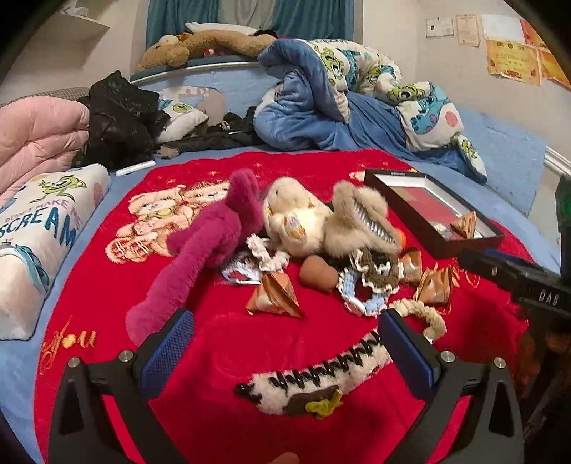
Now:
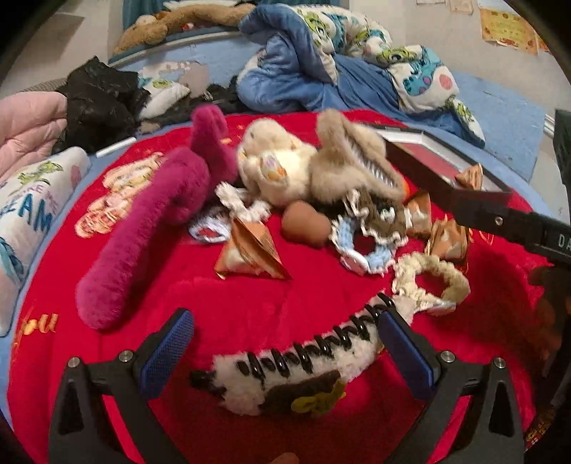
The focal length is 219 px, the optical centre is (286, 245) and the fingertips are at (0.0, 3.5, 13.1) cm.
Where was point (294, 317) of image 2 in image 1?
[308, 347]
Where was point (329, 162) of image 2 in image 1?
[340, 226]
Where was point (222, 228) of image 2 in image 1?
[250, 273]
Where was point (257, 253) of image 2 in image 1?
[282, 299]
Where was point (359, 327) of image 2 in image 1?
[355, 356]
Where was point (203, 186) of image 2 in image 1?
[236, 237]
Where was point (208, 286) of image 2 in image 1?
[241, 320]
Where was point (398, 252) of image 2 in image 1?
[390, 299]
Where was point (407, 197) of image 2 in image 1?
[402, 251]
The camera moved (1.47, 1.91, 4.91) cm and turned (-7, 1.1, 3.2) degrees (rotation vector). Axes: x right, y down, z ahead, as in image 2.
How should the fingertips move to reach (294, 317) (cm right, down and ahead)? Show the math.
Same point in image 1: (308, 347)
Lens distortion: too large to triangulate
Depth by eye ≈ 13.9 cm
Right of the camera ≈ 0.6 cm
Down from the camera ≈ 4.8 cm
Offset = (right, down, depth) − fingertips = (0.6, 4.8, 13.9) − (0.0, 3.5, 13.1) = (0.6, 1.3, 0.8) cm
Between the fingers? maybe
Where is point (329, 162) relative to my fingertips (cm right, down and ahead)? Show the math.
Same point in image 1: (340, 226)
Lens distortion: too large to triangulate
Depth by eye ≈ 17.0 cm
Right of the camera ≈ 3.6 cm
Down from the camera ≈ -6.8 cm
Offset = (right, down, depth) − fingertips = (3.6, -6.8, 17.0) − (0.0, 3.5, 13.1) = (3.6, -10.3, 3.9) cm
Between the fingers? no
